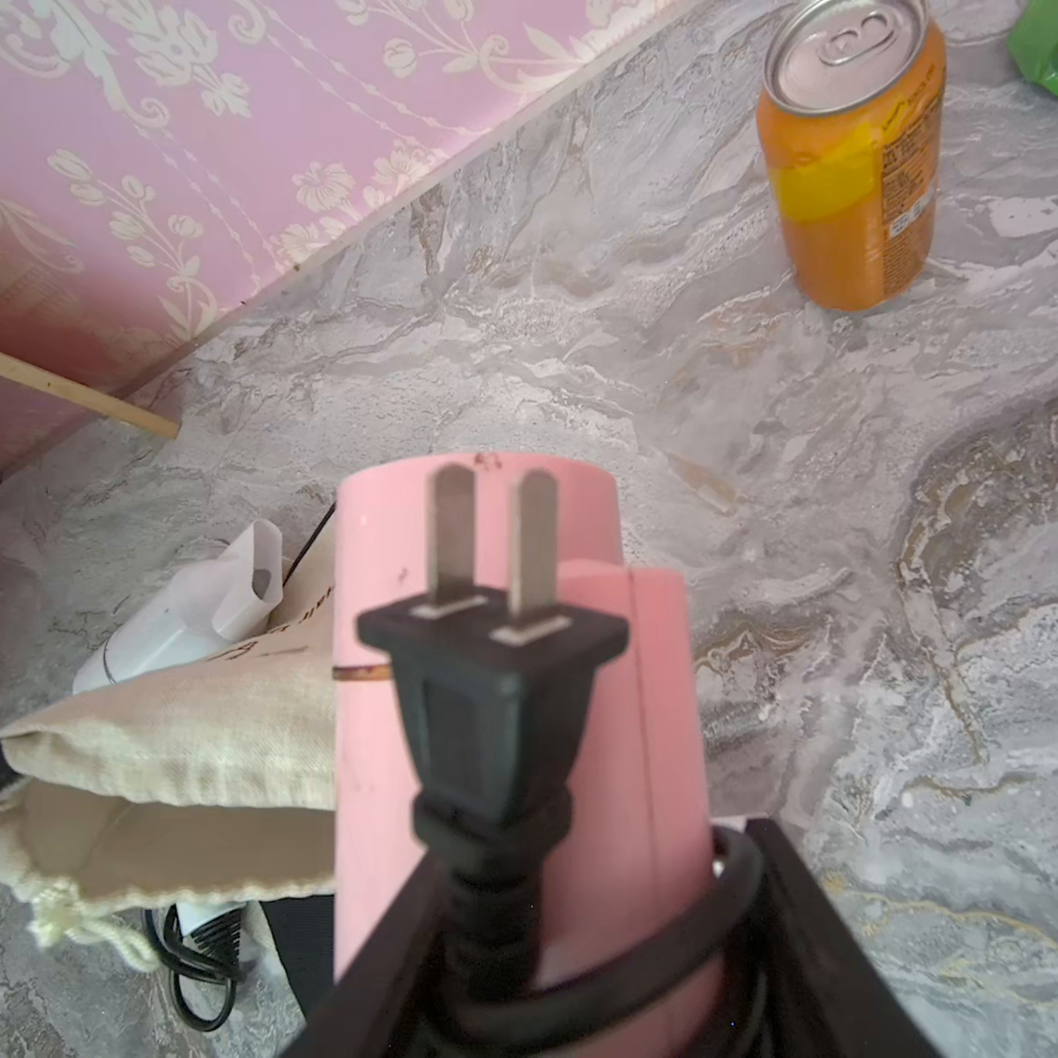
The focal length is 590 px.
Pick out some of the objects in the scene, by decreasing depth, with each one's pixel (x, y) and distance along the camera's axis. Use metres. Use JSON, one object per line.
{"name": "black coiled cable", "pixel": [213, 956], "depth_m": 0.343}
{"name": "orange soda can", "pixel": [849, 108], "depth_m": 0.201}

